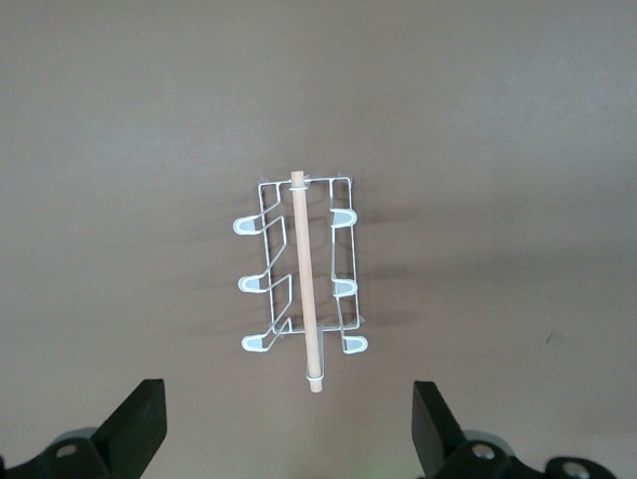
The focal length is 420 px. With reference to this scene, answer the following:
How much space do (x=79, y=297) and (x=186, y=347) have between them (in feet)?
0.60

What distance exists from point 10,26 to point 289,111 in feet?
1.33

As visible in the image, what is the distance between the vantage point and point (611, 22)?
572mm

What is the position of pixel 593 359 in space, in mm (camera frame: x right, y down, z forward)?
(431, 188, 651)

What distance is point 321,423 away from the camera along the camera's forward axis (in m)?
0.68

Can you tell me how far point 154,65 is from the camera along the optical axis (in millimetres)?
588

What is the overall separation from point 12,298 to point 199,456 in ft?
1.29

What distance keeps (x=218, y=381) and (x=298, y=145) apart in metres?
0.39

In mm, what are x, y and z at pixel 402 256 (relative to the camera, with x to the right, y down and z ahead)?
(125, 26, 628)

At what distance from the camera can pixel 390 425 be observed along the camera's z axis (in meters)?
0.67

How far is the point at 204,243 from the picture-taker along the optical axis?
0.63 metres

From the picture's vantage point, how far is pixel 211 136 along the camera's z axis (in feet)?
1.98

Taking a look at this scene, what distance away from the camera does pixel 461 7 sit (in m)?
0.57

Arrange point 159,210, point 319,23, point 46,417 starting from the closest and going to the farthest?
point 319,23, point 159,210, point 46,417

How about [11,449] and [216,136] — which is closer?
[216,136]

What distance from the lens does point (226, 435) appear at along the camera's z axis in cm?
68.0

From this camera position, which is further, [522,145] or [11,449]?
[11,449]
